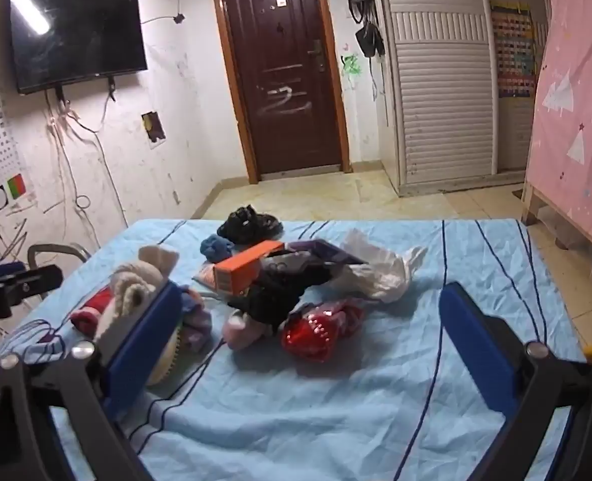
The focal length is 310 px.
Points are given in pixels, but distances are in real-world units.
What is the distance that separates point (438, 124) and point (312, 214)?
104.1 cm

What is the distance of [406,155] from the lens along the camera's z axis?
188.8cm

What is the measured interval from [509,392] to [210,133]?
2.776 meters

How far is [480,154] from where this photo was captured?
181.5cm

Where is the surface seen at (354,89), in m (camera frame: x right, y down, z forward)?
(0.463, -1.204, 2.240)

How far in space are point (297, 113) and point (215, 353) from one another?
2.476 metres

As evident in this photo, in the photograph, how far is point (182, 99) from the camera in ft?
6.847

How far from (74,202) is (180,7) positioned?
1946mm

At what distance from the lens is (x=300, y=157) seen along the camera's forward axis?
2630mm

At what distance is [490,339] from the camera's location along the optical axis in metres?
0.074

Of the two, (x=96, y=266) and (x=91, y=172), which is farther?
(x=91, y=172)

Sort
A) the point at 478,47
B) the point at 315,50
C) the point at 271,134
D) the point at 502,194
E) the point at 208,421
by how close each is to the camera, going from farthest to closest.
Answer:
the point at 271,134 > the point at 315,50 > the point at 502,194 > the point at 478,47 > the point at 208,421

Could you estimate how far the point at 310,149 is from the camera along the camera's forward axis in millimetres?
2582

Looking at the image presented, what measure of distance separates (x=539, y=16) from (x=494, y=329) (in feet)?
8.416

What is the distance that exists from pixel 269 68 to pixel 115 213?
171.2cm

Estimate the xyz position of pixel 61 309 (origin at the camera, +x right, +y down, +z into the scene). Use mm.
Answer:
(-296, 99, 303)

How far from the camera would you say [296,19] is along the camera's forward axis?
2.011 m

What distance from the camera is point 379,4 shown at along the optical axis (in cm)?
139.0

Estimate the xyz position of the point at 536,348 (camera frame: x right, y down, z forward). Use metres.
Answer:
(0.065, 0.033, 0.062)

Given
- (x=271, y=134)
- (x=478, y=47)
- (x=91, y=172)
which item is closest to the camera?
(x=91, y=172)

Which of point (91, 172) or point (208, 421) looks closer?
point (208, 421)

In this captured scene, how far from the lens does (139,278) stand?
0.220 metres

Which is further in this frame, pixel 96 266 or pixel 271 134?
pixel 271 134
